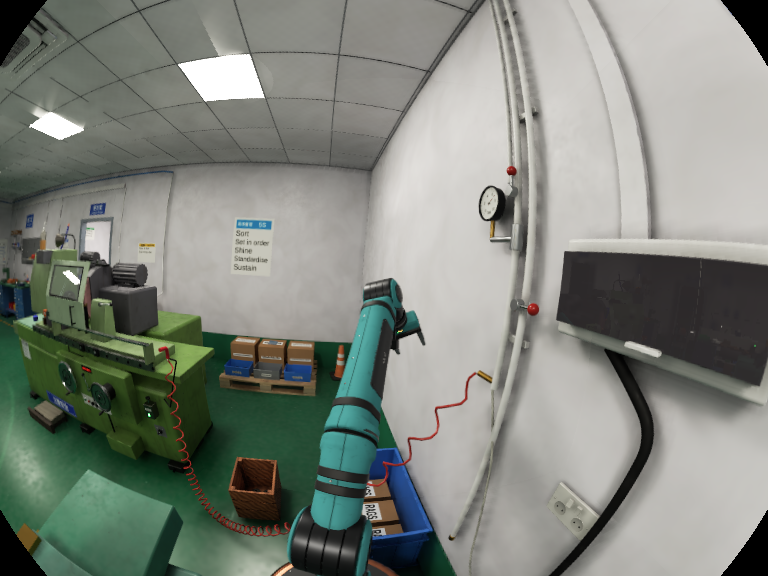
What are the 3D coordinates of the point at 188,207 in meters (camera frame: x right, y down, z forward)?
(-2.877, -1.185, 3.074)

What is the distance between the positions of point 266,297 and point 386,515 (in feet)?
10.195

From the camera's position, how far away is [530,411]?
56.2 cm

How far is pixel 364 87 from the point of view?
1586mm

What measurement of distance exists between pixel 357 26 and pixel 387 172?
1607 millimetres

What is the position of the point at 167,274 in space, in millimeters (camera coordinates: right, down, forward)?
(-3272, -204, 3108)

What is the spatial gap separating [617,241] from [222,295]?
13.346ft

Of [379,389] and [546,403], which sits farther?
[546,403]

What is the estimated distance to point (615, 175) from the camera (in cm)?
35.3

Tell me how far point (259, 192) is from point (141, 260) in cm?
228.4

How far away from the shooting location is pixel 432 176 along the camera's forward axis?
1342 millimetres

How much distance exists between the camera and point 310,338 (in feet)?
12.135

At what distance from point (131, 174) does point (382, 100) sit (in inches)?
165.20

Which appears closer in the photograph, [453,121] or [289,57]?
[453,121]

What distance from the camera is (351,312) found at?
3781 mm

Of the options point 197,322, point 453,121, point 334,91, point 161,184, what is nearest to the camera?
point 453,121

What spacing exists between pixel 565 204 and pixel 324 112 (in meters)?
2.221

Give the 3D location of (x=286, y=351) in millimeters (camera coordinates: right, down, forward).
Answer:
(-1357, 884, 3479)

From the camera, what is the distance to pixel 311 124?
7.237 feet

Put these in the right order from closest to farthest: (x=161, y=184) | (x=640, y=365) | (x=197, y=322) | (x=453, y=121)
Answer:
1. (x=640, y=365)
2. (x=453, y=121)
3. (x=197, y=322)
4. (x=161, y=184)

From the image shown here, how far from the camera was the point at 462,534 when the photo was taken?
68.9cm

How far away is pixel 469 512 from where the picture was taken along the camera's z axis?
0.696 m

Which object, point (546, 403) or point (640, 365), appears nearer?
point (640, 365)
